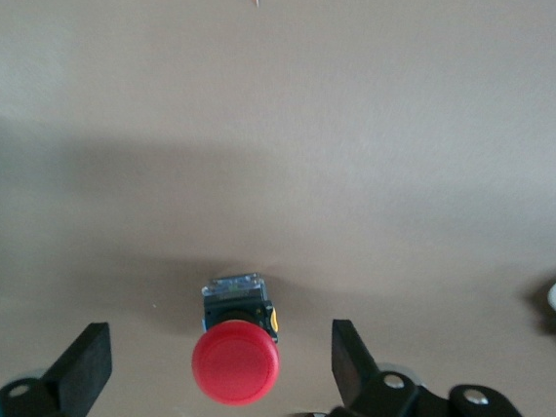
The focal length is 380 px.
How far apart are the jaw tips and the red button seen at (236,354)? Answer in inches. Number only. 0.6
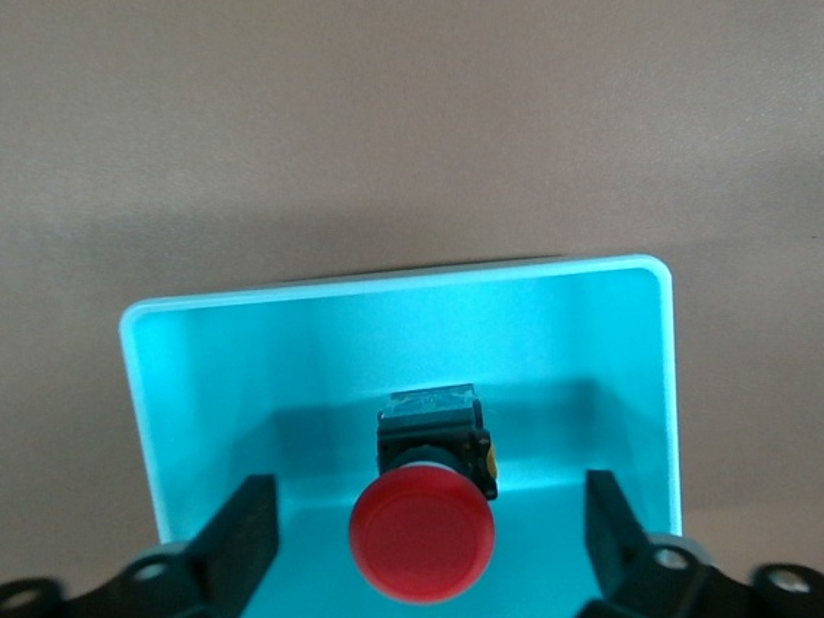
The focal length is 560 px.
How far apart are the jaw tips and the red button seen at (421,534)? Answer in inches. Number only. 0.6
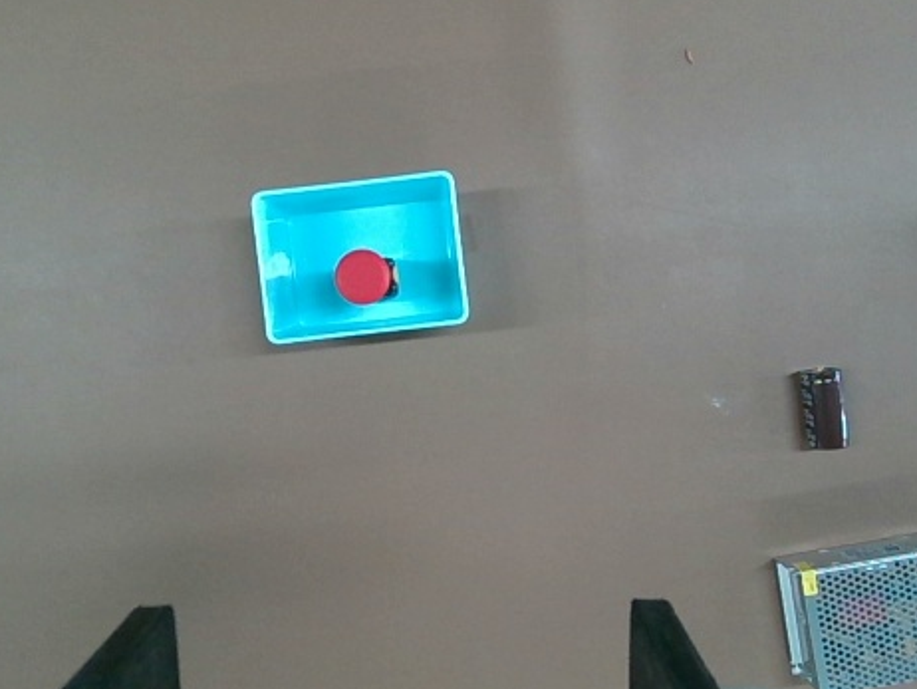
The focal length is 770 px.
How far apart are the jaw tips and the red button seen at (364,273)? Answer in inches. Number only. 15.5
